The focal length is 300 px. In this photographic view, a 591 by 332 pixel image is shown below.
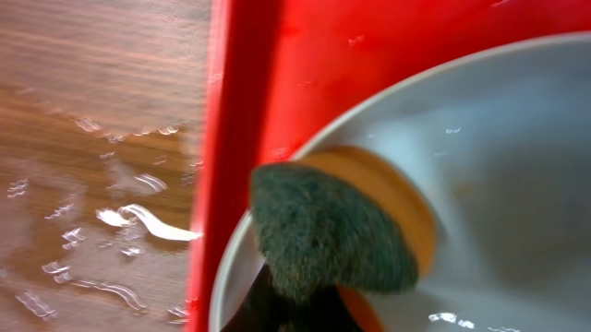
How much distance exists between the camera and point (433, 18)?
8.5 centimetres

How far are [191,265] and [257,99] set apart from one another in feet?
0.233

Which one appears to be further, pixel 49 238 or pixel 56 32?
pixel 49 238

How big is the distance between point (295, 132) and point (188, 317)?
9.2cm

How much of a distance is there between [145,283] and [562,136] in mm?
156

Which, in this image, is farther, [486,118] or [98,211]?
[98,211]

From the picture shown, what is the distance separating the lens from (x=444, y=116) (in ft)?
0.288

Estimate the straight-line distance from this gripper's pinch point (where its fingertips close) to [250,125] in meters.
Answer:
0.049

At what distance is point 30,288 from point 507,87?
0.655ft

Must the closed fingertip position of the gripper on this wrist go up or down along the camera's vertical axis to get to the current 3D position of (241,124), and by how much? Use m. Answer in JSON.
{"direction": "up", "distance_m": 0.048}

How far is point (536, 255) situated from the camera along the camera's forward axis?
0.314 ft

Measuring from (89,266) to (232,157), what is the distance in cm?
8.3

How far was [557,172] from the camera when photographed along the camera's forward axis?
88mm

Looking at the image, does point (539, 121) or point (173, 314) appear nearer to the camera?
point (539, 121)

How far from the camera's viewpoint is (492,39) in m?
0.083

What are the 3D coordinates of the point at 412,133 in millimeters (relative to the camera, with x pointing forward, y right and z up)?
(91, 35, 10)

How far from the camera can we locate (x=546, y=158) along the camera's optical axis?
0.286 feet

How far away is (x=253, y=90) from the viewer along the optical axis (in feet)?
0.315

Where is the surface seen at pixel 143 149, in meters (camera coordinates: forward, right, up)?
(0.108, -0.055, 0.006)

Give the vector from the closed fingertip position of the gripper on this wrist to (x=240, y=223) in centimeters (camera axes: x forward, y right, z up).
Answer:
(1.3, -1.9, 1.3)

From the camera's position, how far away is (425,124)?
0.294 feet

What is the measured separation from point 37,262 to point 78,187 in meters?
0.044

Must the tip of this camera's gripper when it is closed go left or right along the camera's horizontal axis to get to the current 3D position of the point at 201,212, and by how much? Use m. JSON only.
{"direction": "left", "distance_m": 0.034}

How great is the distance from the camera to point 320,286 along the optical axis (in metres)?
0.074

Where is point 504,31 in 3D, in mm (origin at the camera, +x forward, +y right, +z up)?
(83, 58, 38)
